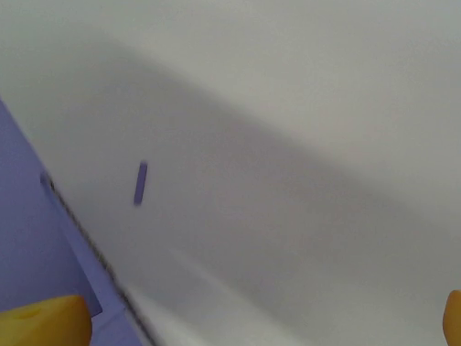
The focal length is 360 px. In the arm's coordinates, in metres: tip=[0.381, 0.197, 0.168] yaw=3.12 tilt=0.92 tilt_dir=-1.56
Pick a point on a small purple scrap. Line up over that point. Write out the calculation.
Small purple scrap: at (141, 182)
Spot straight below the gripper: (274, 334)
Offset right in the picture ≈ -0.101 m
Offset up in the picture ≈ 0.109 m
Picture right, in the arm's axes = (cos(yaw), sin(yaw)) = (cos(3.12), sin(3.12)) = (-1.000, 0.022)
Picture up, in the arm's axes = (-sin(yaw), cos(yaw)) = (-0.022, -1.000)
Move = offset right × picture right + offset up × picture up = -0.101 × (-1.000, 0.022) + 0.109 × (-0.022, -1.000) = (0.099, -0.111) m
Goal = tip + move = (0.381, 0.197) + (0.099, -0.111) = (0.480, 0.086) m
Length of the move = √(0.099² + (-0.111)²) = 0.149 m
Lined up to begin with (within 0.02 m)? 0.149 ≥ 0.02, so no
